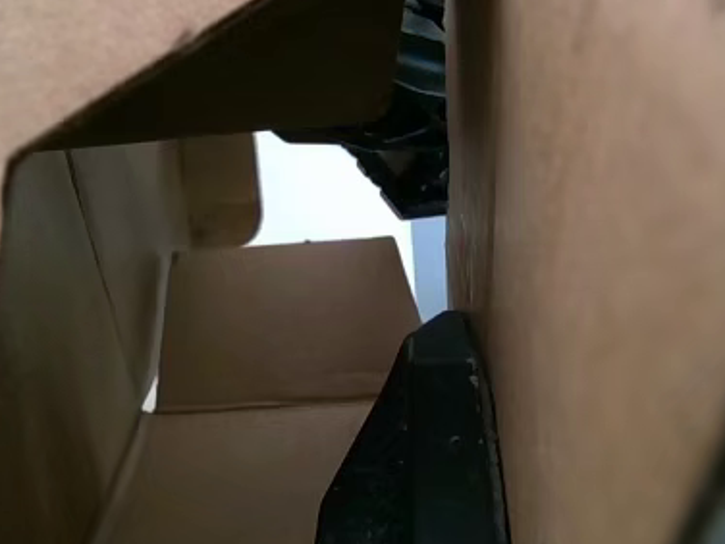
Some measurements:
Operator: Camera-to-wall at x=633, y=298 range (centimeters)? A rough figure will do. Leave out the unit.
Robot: 5
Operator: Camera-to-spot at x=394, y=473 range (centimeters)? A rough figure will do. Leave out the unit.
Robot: 7
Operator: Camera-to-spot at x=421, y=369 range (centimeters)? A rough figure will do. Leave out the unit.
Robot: 8
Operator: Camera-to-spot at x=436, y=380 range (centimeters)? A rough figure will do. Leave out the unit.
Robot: 7
